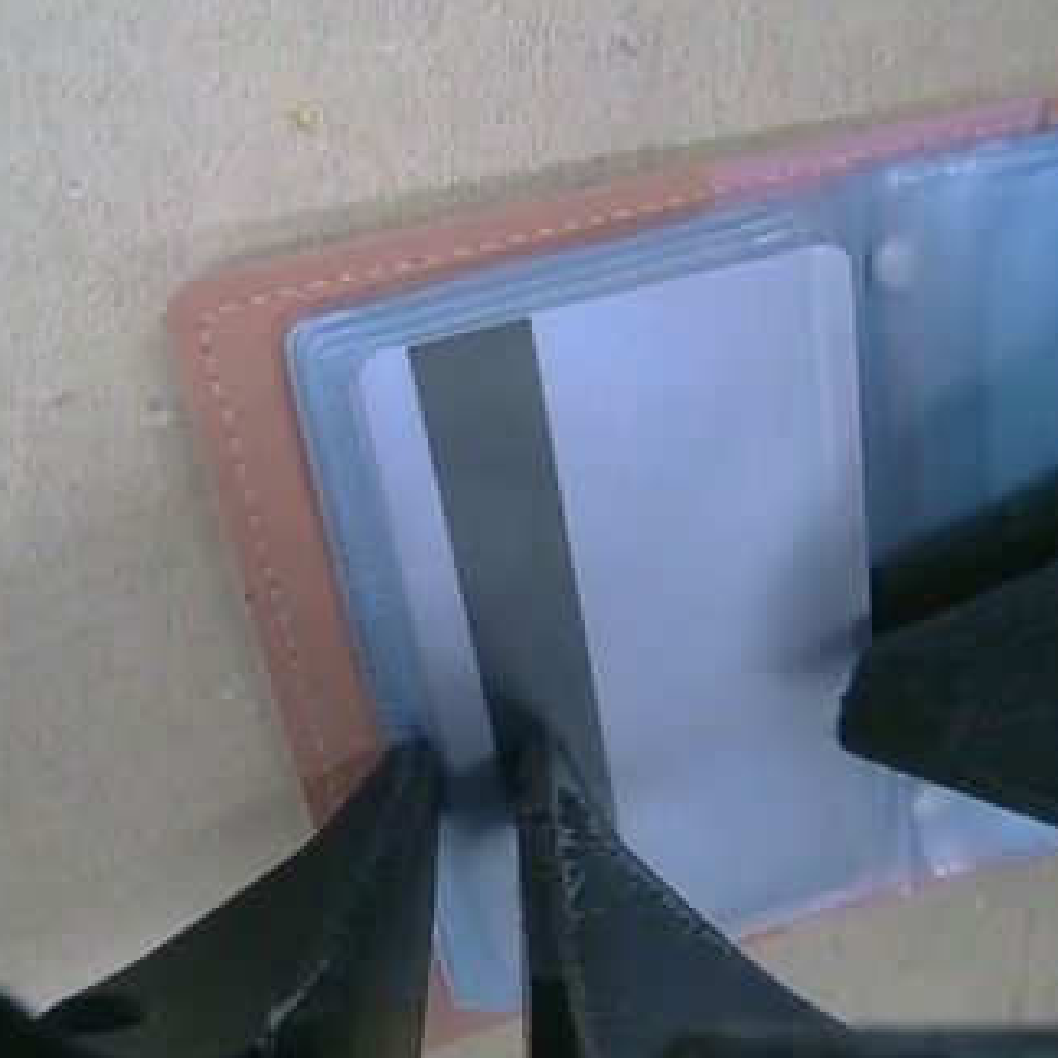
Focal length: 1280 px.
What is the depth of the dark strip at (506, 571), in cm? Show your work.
Real span: about 1.2 cm
Opposite edges: (462, 579), (568, 560)
Span in pixels = sqrt((568 - 462)^2 + (579 - 560)^2) = 108 px
Distance from the camera = focal length * real span / span in pixels = 1280 * 1.2 / 108 = 14.2 cm
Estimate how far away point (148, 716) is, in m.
0.146
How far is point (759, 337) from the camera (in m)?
0.143
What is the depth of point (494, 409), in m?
0.138
